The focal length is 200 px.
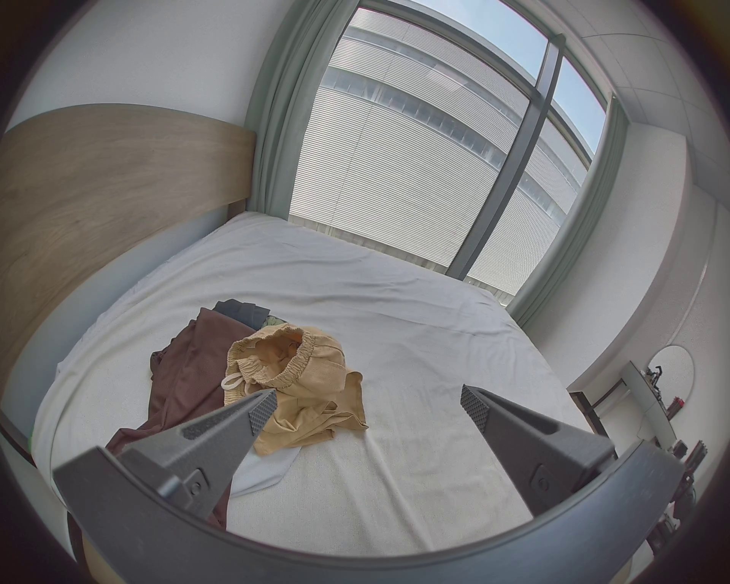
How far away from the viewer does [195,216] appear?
60.0 centimetres

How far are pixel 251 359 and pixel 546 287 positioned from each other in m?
2.232

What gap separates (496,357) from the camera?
744 mm

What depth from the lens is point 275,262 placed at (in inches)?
28.10

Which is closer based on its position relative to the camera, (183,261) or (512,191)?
(183,261)

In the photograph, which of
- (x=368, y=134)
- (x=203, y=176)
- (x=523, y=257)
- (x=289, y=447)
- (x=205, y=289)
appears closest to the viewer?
(x=289, y=447)

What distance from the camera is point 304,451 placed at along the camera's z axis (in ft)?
0.940

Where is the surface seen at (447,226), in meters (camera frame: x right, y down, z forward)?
(0.633, -0.505, 1.394)

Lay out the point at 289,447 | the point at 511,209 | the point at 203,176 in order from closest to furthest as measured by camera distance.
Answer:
the point at 289,447, the point at 203,176, the point at 511,209

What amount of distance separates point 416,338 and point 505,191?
1.302 m

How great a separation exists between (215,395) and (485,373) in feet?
2.643

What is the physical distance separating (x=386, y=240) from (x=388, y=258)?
0.240 m

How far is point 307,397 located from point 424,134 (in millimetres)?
1482

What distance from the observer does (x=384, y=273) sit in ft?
3.326

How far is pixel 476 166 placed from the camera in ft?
3.780

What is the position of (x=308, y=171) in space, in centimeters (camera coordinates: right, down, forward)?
(-35.9, -76.6, 110.8)

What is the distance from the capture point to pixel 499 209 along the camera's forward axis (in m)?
1.200

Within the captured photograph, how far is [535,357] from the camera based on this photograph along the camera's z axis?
890 mm

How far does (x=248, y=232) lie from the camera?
0.824m

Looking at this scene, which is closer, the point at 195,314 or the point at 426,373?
the point at 195,314

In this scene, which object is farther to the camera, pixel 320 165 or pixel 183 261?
pixel 320 165

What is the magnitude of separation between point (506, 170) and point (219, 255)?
1.828 metres

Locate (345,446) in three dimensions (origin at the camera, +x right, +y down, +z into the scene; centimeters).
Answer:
(-3.8, 29.8, 31.8)
